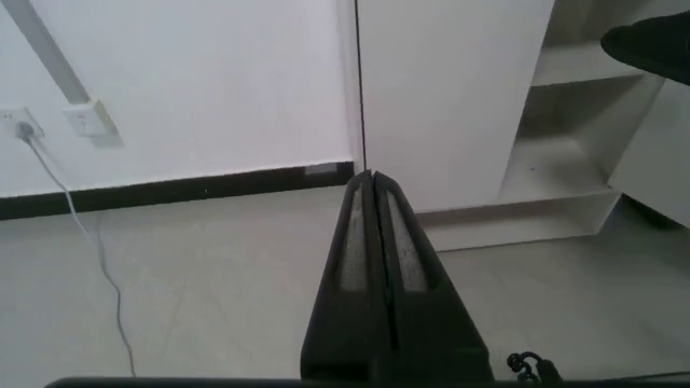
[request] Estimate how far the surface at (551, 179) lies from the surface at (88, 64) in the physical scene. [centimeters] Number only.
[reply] 105.0
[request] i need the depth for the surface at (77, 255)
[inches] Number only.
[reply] 35.3
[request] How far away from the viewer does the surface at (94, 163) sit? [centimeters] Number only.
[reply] 91.4
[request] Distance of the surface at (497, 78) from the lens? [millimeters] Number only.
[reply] 544
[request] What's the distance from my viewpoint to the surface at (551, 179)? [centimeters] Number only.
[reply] 77.5
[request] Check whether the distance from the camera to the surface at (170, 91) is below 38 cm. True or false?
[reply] False
